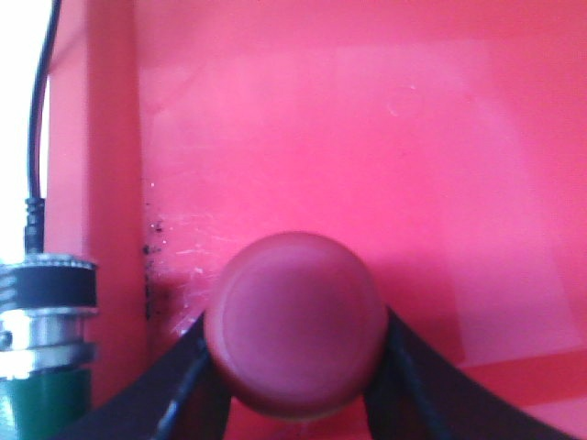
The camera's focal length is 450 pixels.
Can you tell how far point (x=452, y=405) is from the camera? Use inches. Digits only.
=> 2.7
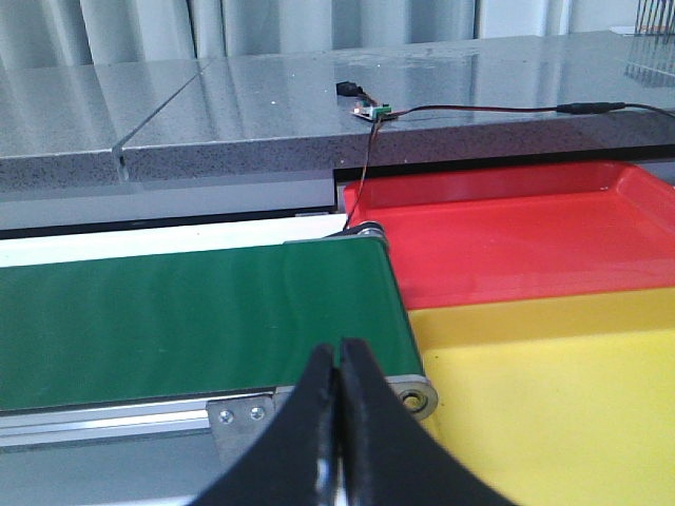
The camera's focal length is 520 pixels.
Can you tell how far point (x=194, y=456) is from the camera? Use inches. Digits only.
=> 11.0
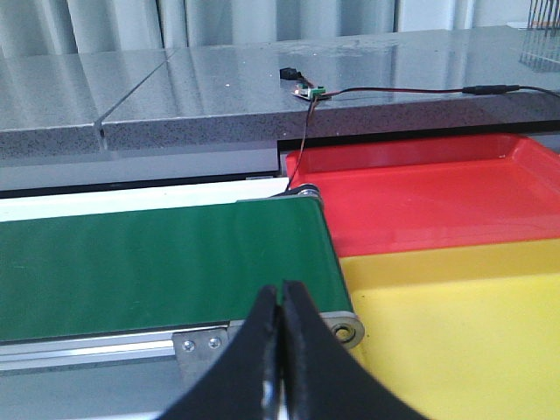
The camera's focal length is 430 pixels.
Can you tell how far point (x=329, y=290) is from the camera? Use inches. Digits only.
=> 10.9
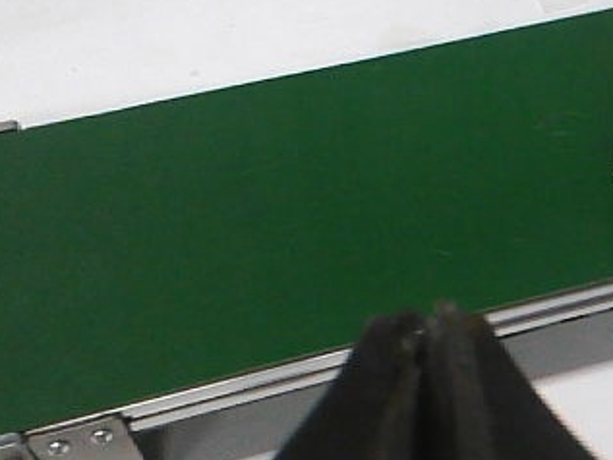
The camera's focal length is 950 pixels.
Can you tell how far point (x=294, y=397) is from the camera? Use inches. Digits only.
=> 17.1
